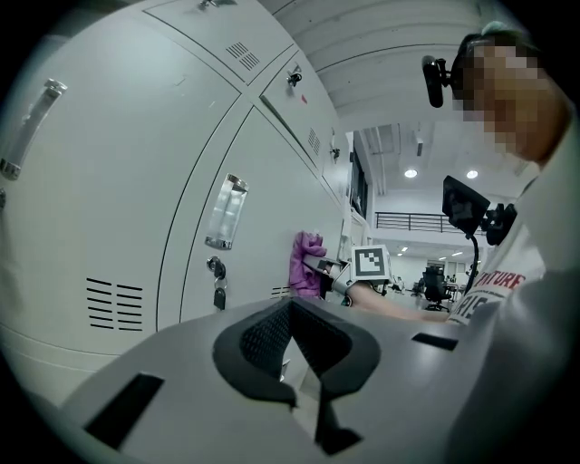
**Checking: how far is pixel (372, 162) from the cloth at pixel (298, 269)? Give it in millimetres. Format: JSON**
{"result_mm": 5522}

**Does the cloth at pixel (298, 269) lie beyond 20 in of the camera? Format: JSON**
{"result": false}

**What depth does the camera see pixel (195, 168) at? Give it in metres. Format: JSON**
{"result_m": 0.145}

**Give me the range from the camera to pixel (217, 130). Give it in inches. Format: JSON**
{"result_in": 6.2}

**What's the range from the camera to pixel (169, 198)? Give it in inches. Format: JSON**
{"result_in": 4.9}

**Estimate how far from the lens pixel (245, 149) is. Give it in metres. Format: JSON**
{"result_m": 0.200}

